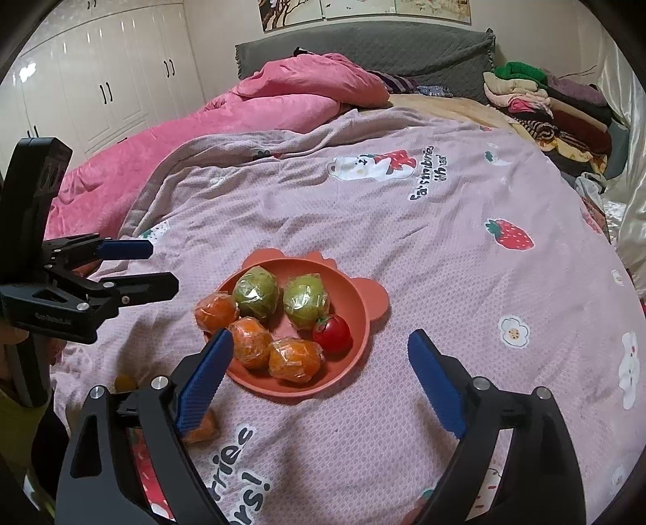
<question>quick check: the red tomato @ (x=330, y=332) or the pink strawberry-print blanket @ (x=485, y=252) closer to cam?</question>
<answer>red tomato</answer>
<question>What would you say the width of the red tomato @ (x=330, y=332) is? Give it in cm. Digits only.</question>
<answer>2.9</answer>
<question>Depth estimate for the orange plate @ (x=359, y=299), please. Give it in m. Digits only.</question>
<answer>0.207</answer>
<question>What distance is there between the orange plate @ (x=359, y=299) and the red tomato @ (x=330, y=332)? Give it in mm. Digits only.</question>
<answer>41</answer>
